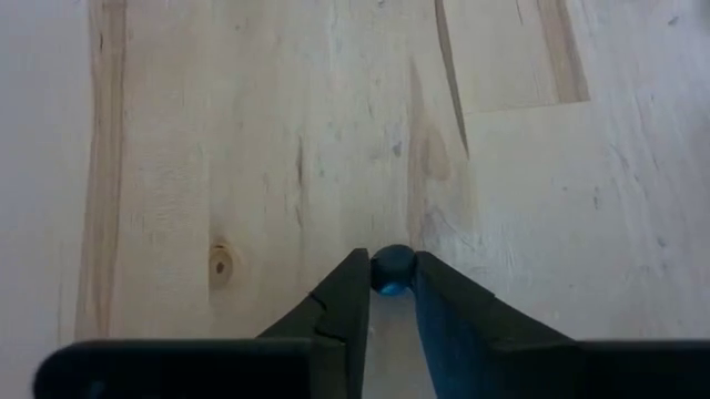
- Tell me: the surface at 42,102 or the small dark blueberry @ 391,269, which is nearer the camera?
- the small dark blueberry @ 391,269
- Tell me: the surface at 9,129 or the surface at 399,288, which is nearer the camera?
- the surface at 399,288
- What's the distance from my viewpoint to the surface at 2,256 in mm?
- 119 millimetres
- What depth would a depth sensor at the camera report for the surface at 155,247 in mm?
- 117 millimetres
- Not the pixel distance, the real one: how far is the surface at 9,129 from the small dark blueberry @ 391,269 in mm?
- 147 millimetres
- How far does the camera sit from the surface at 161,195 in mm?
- 121 millimetres
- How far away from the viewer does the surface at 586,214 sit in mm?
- 111 millimetres
